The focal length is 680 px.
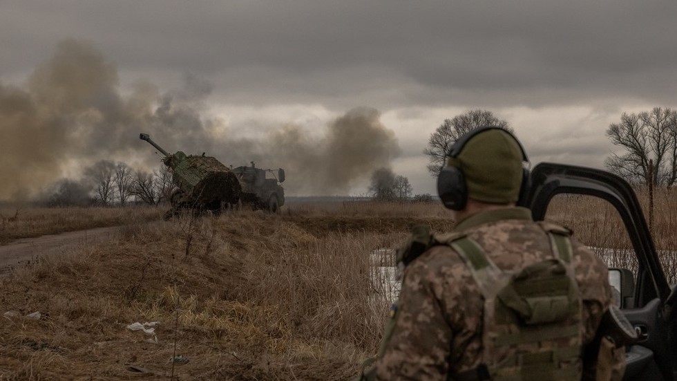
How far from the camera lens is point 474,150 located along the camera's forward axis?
2092mm

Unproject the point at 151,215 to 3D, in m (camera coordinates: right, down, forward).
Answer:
(-7.01, 0.93, 25.61)

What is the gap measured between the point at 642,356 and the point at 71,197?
45636 mm

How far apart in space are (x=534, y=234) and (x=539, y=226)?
0.21 feet

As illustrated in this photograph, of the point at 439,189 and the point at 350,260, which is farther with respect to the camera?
the point at 350,260

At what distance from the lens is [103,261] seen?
468 inches

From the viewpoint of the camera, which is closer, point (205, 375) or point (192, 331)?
point (205, 375)

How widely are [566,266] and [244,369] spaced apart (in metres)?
4.26

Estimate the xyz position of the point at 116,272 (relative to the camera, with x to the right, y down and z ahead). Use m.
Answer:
(-3.68, 1.36, 11.30)

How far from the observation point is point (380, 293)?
29.8 feet

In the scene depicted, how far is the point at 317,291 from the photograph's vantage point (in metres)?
9.83

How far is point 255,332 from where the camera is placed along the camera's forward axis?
8.65m

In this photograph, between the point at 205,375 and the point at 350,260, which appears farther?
the point at 350,260

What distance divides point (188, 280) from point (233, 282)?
0.81 meters

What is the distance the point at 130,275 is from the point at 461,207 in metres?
10.1

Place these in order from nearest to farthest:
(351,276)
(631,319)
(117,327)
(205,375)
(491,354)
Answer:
1. (491,354)
2. (631,319)
3. (205,375)
4. (117,327)
5. (351,276)

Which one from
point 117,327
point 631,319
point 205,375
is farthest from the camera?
point 117,327

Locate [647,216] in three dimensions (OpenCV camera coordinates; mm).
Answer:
(5099, 433, 11258)

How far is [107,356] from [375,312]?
3272mm

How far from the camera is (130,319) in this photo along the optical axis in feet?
28.0

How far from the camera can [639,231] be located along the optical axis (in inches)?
125

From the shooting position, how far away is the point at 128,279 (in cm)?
1103

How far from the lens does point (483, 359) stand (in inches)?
77.7
